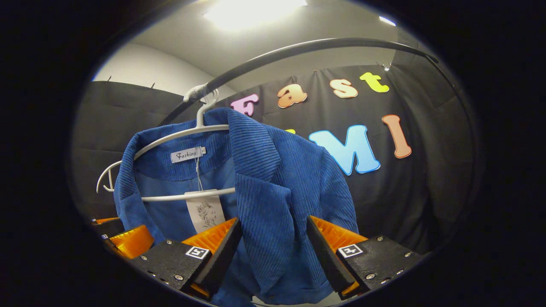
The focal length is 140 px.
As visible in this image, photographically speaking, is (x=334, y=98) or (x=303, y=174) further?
(x=334, y=98)

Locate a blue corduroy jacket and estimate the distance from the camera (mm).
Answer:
(273, 179), 157 mm

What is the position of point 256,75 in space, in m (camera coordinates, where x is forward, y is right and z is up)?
(1.947, -0.290, 1.581)

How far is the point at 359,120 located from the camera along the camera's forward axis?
65.9cm

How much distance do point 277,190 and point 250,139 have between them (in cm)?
7.1

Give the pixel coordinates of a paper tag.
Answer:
(204, 215)

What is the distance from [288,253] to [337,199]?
0.374ft

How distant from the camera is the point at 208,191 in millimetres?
161

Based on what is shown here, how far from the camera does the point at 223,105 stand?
1146mm

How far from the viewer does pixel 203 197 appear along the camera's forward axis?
0.524 ft

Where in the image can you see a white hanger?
(170, 137)

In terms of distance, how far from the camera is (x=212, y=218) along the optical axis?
0.160 metres

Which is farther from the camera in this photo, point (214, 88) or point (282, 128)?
point (282, 128)

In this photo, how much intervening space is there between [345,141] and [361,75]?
671 millimetres

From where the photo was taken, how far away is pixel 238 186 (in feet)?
0.450

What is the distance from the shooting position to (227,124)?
0.171 meters

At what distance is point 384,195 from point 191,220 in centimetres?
84.3

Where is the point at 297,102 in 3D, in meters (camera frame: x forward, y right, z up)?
(0.880, 0.165, 0.430)

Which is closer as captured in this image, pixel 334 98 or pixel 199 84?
pixel 334 98

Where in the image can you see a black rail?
(298, 47)

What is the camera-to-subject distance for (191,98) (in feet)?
0.585
